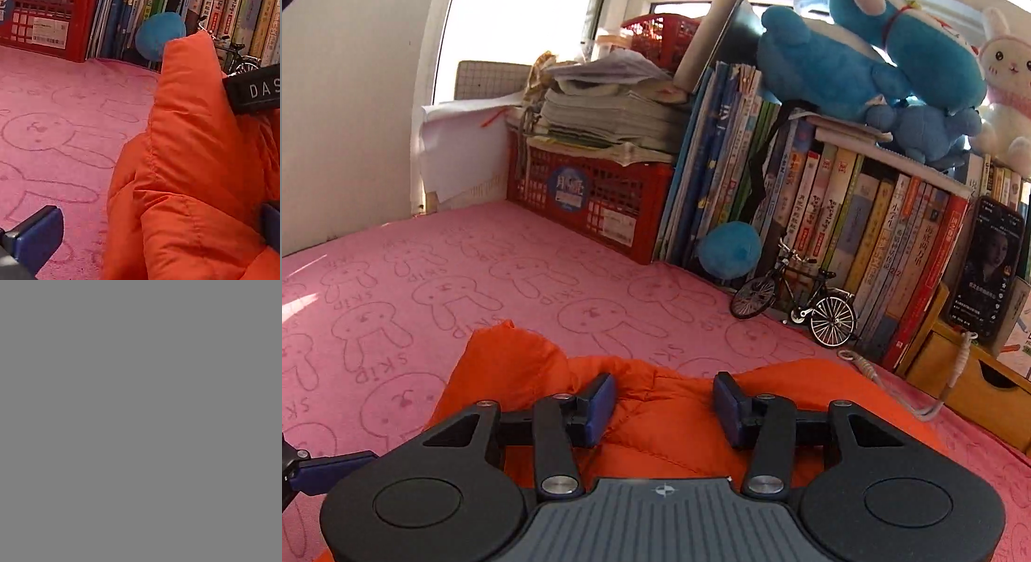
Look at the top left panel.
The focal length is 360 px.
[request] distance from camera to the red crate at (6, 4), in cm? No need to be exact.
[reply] 52 centimetres or so.
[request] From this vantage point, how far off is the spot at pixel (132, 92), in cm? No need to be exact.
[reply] Its depth is about 45 centimetres.
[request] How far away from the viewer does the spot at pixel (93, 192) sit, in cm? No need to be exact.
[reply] 24 centimetres.
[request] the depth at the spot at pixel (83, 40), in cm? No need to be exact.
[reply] Somewhere near 52 centimetres.
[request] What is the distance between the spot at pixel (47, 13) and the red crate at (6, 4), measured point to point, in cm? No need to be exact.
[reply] Roughly 8 centimetres.
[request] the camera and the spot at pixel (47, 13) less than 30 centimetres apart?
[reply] Nope
